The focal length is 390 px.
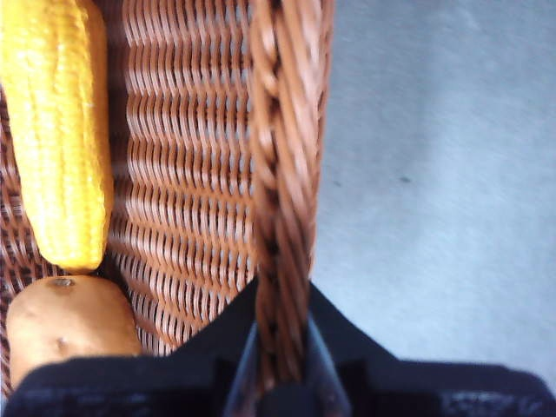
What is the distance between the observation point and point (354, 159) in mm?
320

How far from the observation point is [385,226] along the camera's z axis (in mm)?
323

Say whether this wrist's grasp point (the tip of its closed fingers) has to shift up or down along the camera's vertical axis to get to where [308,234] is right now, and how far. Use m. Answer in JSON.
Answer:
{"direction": "up", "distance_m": 0.019}

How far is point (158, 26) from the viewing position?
7.34 inches

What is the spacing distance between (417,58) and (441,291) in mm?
187

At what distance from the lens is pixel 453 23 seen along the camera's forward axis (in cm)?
29.8

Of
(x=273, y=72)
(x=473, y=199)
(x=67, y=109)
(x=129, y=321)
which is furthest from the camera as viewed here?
(x=473, y=199)

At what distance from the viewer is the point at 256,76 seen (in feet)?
0.297

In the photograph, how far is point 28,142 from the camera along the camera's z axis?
18.9 centimetres

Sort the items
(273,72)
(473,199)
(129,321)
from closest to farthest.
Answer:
1. (273,72)
2. (129,321)
3. (473,199)

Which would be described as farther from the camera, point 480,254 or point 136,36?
point 480,254

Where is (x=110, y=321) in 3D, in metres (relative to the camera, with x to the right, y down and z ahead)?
(-0.090, 0.059, 0.204)

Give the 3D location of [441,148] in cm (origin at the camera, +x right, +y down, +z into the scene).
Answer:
(12.4, -4.7, 31.0)

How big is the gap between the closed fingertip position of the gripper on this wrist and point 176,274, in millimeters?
86

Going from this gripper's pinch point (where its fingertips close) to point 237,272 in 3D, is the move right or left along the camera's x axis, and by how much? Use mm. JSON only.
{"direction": "left", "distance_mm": 22}

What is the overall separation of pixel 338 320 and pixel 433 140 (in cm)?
25.1

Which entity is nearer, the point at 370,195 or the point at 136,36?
the point at 136,36

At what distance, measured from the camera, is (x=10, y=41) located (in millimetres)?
176

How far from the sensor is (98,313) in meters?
0.202

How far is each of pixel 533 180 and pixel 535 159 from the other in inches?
0.63

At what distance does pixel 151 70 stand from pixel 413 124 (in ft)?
0.670

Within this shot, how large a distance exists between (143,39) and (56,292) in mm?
134

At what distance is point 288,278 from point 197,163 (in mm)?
107

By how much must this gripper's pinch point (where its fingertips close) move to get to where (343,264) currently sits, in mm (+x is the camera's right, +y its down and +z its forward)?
(50, 23, 198)

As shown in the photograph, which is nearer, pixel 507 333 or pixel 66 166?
pixel 66 166

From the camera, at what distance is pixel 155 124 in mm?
196

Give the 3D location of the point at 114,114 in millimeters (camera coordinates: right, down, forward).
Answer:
(-92, -50, 212)
